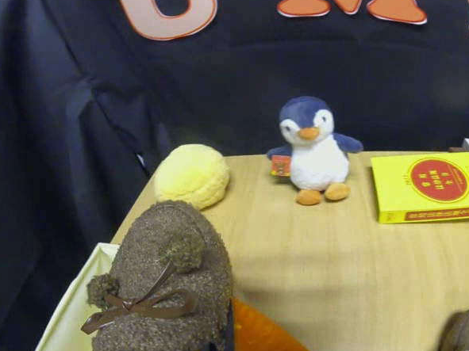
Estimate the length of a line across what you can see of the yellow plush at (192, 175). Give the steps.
True size ≈ 15.3 cm
Opposite edges: (157, 168), (229, 183)
Size in the image = √((229 − 157)² + (183 − 168)²) = 74 px
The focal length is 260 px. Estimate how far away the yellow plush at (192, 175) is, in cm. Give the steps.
Depth = focal length × true size / size in the image = 260 × 15.3 / 74 = 53.8 cm
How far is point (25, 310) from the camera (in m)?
0.538
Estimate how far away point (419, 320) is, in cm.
25.6
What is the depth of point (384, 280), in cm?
33.3
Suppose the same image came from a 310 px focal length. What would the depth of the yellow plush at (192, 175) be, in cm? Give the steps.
Depth = focal length × true size / size in the image = 310 × 15.3 / 74 = 64.1 cm
